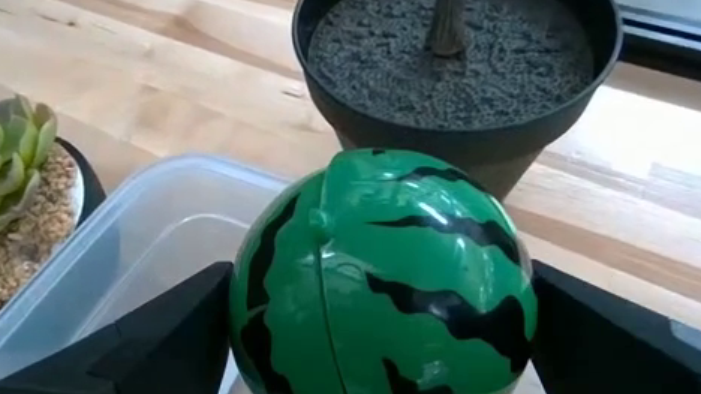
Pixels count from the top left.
Query: Say how much deeper point (590, 21) sits than the watermelon ball located at (384, 304). Reply in plain English.
Result: Approximately 11.8 centimetres.
Query: Which object has the greater depth, point (697, 346) or point (161, 198)? Reply in plain English.
Result: I think point (161, 198).
Query: camera to point (574, 286) distance pls
Reply in plain English.
Result: Around 9.0 centimetres.
Query: the depth at point (324, 208)? Reply in plain English.
Result: 8.3 centimetres, roughly.
Query: What's the distance between point (24, 324) and the watermelon ball located at (384, 304)? Reply in plain English.
Result: They're about 12.0 centimetres apart.
